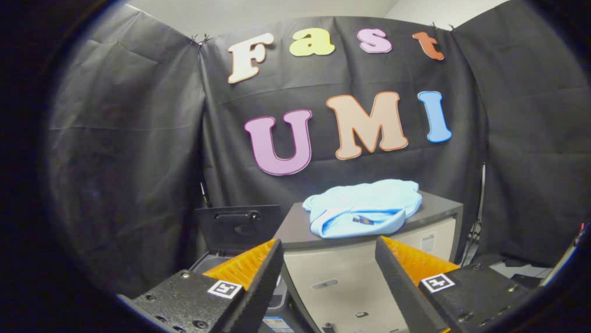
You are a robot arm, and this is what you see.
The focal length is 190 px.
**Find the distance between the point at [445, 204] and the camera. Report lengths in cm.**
Close to 27.6 cm.

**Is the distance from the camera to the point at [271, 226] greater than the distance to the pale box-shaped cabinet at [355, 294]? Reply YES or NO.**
YES

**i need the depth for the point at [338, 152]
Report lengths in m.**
0.748 m, roughly.

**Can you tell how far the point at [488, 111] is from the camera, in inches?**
22.5 in from the camera.

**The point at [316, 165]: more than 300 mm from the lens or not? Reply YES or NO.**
YES

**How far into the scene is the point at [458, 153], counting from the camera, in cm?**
67.0 cm from the camera.

